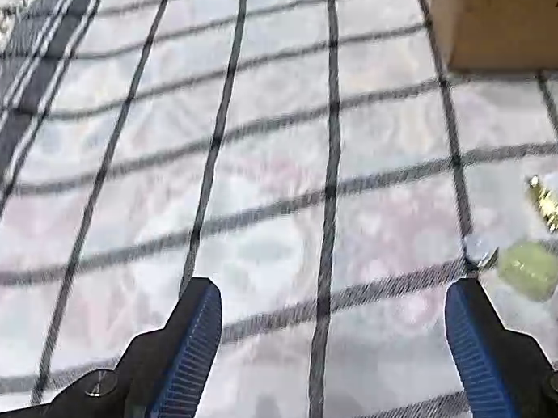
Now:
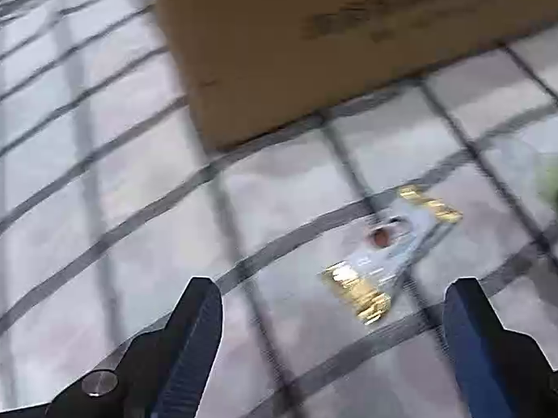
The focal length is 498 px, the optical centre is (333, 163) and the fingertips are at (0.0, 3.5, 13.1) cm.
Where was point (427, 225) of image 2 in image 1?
out of view
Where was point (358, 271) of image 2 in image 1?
[550, 187]
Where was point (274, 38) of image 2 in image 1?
out of view
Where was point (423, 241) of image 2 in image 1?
out of view
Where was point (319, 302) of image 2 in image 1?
[513, 203]
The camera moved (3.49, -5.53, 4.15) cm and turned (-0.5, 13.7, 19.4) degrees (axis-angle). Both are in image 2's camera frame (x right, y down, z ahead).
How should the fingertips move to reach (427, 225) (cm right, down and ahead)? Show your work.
Match in image 1: out of view, so can't triangulate
Estimated depth: about 19.2 cm
Right of the camera = (x - centre x) * depth / focal length = (427 - 333) * 19.2 / 498 = 3.6 cm
Down from the camera = (y - centre y) * depth / focal length = (225 - 163) * 19.2 / 498 = 2.4 cm
Offset = (right, down, depth) - fingertips = (3.6, 2.4, 19.2) - (0.0, 3.5, 13.1) = (3.6, -1.1, 6.1) cm
Would the fingertips close on that exact spot? no
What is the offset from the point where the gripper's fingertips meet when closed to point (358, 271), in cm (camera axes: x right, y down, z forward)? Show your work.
Match in image 1: (550, 187)
Lens distortion: significant, but it mostly cancels in the depth
With the camera's turn undone = (550, 187) rotated by (0.5, -13.7, -19.4) degrees = (417, 132)
Shift in y = 132 - 271 = -139 px
Pixels from centre = 132 - 163 = -31 px
Depth = (focal length * move down - pixels from centre * move ahead) / shift = (498 * (-5.53) - (-31) * 4.15) / (-139) = (-2753.94 - (-128.65)) / (-139) = -2625.29 / (-139) = 18.9 cm
Right of the camera = (x - centre x) * depth / focal length = (358 - 333) * 18.9 / 498 = 0.9 cm
Down from the camera = (y - centre y) * depth / focal length = (271 - 163) * 18.9 / 498 = 4.1 cm
Offset = (right, down, depth) - fingertips = (0.9, 4.1, 18.9) - (0.0, 3.5, 13.1) = (0.9, 0.6, 5.8) cm
Would the fingertips close on that exact spot? no
